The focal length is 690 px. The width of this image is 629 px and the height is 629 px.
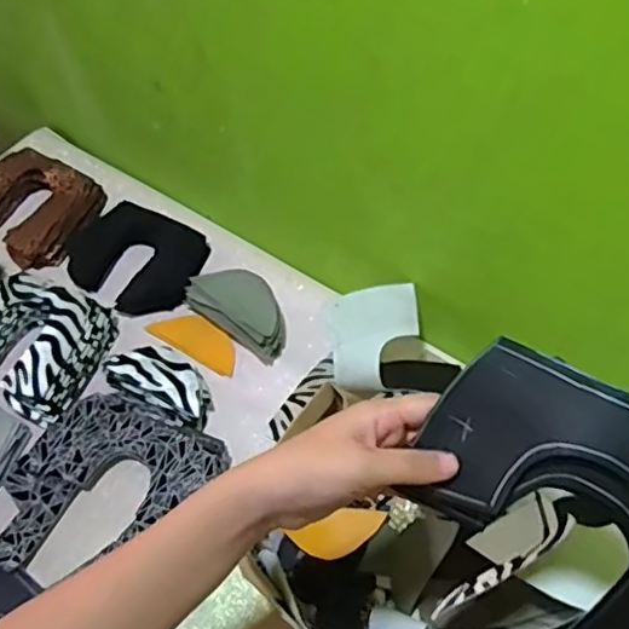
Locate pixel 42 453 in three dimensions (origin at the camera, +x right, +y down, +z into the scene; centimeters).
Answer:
(-26.1, 13.3, 64.7)

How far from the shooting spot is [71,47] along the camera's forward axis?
78.2cm

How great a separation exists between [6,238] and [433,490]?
653mm

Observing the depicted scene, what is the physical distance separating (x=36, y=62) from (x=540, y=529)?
792 millimetres

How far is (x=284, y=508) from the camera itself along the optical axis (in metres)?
0.373

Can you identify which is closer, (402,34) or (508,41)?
(508,41)

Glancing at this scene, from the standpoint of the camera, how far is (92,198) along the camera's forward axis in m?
0.855

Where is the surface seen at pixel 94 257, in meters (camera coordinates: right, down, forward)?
(-0.260, -0.067, 0.810)

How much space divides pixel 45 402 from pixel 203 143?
0.322m

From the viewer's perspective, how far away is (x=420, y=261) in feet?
2.209

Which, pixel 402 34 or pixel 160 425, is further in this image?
pixel 160 425

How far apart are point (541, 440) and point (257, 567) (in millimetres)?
249

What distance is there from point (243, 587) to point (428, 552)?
0.162m

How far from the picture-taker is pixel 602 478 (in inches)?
13.73

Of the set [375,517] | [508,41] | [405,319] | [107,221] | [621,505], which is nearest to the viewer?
[621,505]

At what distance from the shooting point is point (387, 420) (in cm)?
38.2

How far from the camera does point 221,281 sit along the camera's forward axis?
0.747 m

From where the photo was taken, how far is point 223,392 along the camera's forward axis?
0.716 m

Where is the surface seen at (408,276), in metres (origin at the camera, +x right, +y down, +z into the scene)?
(0.092, -0.036, 0.693)

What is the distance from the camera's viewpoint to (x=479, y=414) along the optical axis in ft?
1.220

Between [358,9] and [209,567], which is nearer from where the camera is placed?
[209,567]

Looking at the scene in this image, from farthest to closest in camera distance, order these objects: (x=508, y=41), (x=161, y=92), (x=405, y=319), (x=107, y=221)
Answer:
(x=107, y=221)
(x=161, y=92)
(x=405, y=319)
(x=508, y=41)

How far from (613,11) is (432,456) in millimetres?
271
